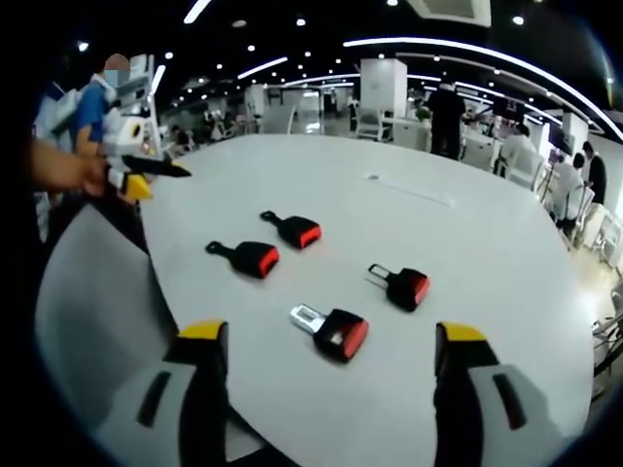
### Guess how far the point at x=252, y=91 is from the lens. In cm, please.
481.3 cm.

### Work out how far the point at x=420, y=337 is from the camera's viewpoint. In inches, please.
8.0 in.

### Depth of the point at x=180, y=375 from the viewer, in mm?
52 mm.

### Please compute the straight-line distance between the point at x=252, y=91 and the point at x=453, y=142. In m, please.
5.674 m.

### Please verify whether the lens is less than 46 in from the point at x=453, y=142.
No.

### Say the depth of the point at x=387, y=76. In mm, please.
3505 mm.

